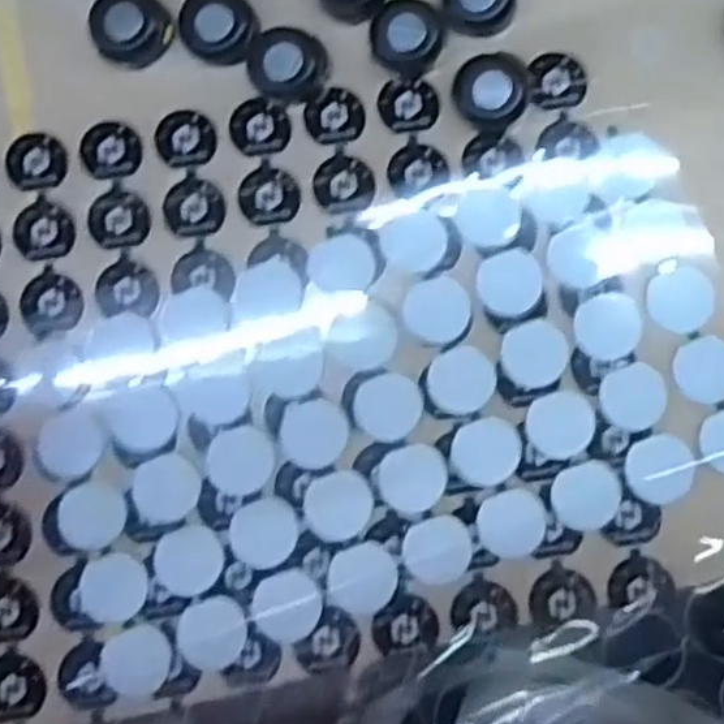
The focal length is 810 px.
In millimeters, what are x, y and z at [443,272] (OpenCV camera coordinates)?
(31, -34, 307)

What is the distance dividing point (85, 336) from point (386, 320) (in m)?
0.12

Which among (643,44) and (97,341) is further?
(97,341)

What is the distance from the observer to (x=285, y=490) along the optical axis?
327 mm

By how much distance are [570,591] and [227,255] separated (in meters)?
0.18

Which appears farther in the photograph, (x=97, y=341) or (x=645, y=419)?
(x=97, y=341)

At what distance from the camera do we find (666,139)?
0.945 feet

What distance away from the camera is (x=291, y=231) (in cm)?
31.5

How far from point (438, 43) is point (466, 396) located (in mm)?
135

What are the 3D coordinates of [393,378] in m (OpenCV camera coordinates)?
(0.013, 0.005, 0.314)

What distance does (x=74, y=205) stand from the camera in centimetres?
32.9

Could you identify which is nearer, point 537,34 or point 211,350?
point 537,34

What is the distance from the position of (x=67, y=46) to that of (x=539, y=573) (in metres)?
0.27

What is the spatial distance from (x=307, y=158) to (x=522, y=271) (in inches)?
3.71

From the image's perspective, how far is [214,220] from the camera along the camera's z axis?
12.67 inches

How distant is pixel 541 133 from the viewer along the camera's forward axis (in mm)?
296

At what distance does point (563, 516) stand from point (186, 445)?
0.14 m

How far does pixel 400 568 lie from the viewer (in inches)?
12.67

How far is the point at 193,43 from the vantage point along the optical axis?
0.31 meters

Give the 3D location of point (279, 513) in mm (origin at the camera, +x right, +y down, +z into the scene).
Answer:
(-28, 54, 328)

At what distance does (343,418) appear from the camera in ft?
1.05
